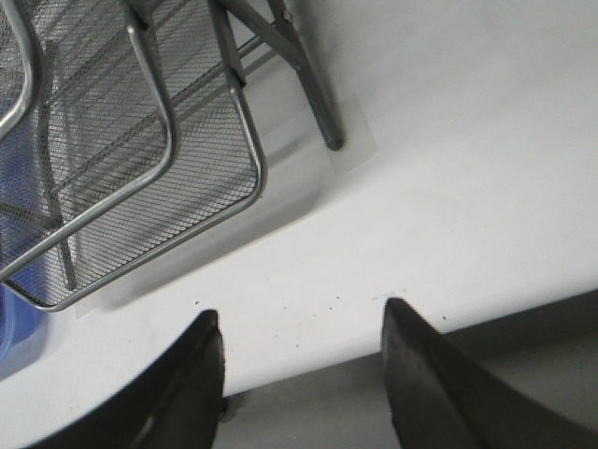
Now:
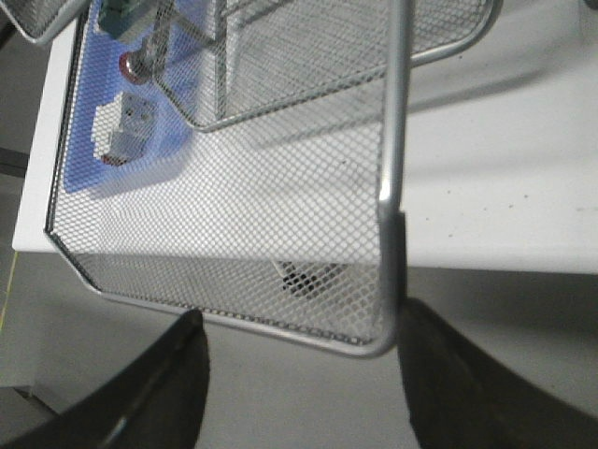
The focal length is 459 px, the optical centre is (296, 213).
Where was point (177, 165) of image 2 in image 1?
[36, 346]
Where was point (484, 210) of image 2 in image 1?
[314, 317]
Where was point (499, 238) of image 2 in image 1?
[331, 336]
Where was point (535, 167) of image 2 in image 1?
[338, 273]
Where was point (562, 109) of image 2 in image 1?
[341, 225]
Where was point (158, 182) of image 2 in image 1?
[20, 370]
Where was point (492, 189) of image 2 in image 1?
[315, 297]
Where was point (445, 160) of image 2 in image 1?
[275, 282]
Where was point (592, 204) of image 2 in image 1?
[382, 292]
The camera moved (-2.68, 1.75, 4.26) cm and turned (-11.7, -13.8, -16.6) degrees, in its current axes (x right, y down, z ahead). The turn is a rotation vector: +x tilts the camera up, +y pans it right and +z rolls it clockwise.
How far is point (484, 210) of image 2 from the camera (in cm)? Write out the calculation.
In image 1: (314, 317)
Lens distortion: small
Without the rotation = (314, 317) rotated by (11.7, 13.8, 16.6) degrees = (407, 241)
Shift in x = 407 - 484 = -77 px
Pixels from centre = 407 - 296 = 111 px
Depth = (focal length * move right - pixels from centre * move ahead) / shift = (459 * (-2.68) - 111 * 4.26) / (-77) = (-1230.12 - 472.86) / (-77) = -1702.98 / (-77) = 22.1 cm
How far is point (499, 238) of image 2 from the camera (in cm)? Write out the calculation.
In image 1: (331, 336)
Lens distortion: small
Without the rotation = (331, 336) rotated by (11.7, 13.8, 16.6) degrees = (418, 264)
Shift in x = 418 - 499 = -81 px
Pixels from centre = 418 - 296 = 122 px
Depth = (focal length * move right - pixels from centre * move ahead) / shift = (459 * (-2.68) - 122 * 4.26) / (-81) = (-1230.12 - 519.72) / (-81) = -1749.84 / (-81) = 21.6 cm
